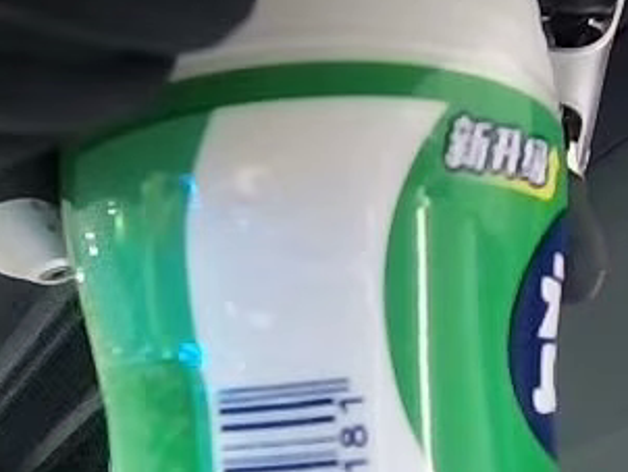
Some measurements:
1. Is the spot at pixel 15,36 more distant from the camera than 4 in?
no
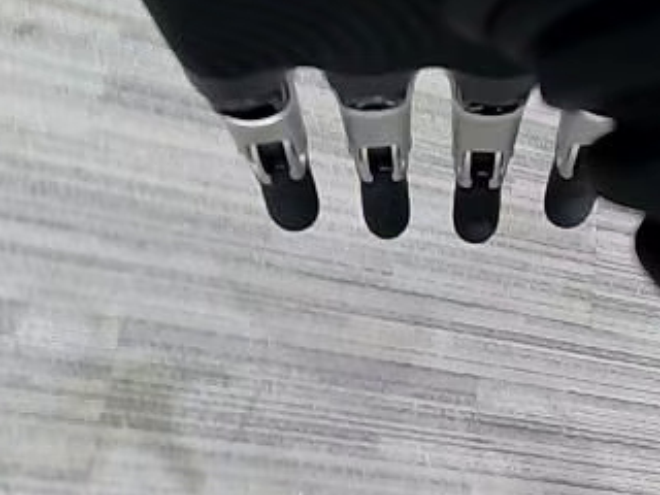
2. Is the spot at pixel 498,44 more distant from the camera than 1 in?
yes
